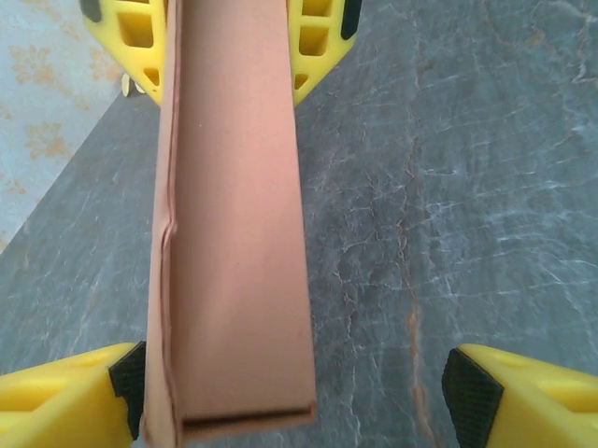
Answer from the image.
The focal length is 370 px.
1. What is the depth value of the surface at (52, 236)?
41.3 centimetres
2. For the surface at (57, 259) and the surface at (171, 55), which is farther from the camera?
The surface at (57, 259)
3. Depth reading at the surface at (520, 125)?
19.9 centimetres
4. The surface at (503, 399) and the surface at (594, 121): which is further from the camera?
The surface at (594, 121)
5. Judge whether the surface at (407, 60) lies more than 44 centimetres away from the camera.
No
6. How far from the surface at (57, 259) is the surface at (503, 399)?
42.2 centimetres
